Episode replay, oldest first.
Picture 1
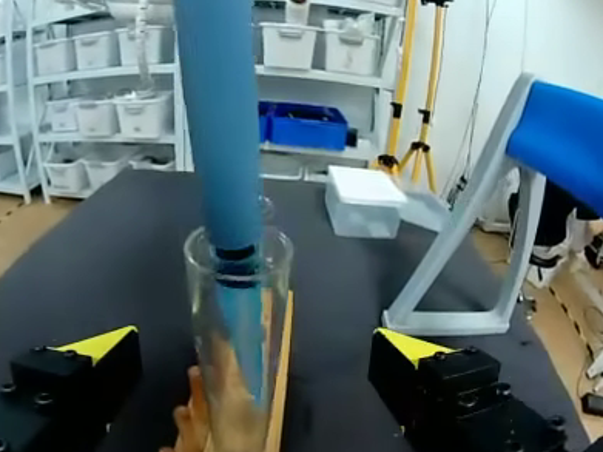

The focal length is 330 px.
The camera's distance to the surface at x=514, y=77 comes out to 2021 millimeters.
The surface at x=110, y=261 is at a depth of 358 millimeters.
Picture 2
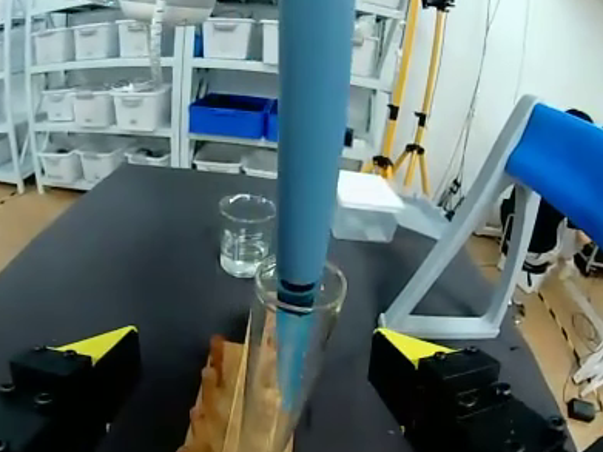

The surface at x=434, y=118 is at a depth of 2204 millimeters.
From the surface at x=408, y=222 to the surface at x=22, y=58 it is 2908 millimeters.
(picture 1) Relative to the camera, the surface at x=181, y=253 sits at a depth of 399 millimeters.
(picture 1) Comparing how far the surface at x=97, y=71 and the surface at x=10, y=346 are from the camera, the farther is the surface at x=97, y=71.
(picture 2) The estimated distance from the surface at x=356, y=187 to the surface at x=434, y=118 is 2056 millimeters.
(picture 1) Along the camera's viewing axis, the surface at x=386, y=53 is 1848 millimeters out.
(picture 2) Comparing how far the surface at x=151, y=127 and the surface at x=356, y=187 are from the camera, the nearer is the surface at x=356, y=187.
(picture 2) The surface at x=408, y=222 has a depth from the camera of 496 millimeters.
